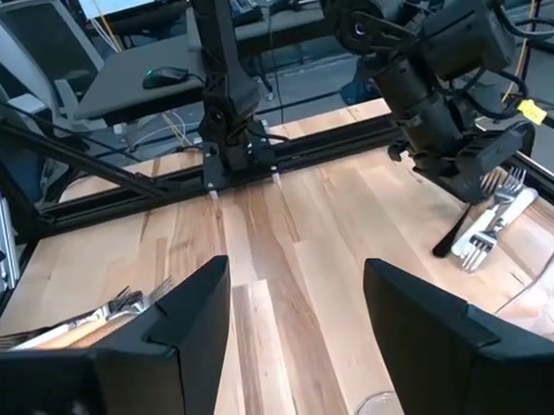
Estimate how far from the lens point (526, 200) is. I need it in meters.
about 0.464 m
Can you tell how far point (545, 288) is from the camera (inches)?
about 14.6 in
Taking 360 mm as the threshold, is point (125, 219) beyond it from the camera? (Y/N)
Y
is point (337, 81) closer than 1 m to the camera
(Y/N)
N
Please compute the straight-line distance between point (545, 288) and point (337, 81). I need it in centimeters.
about 298.8 cm
